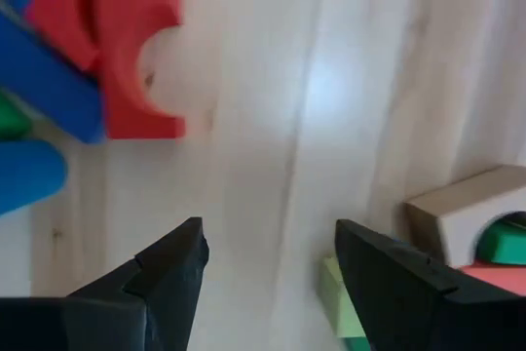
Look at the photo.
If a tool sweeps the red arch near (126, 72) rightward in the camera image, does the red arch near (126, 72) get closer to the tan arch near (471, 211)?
yes
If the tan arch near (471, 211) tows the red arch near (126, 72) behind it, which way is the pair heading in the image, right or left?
right
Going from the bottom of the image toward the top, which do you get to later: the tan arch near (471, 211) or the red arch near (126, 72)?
the red arch
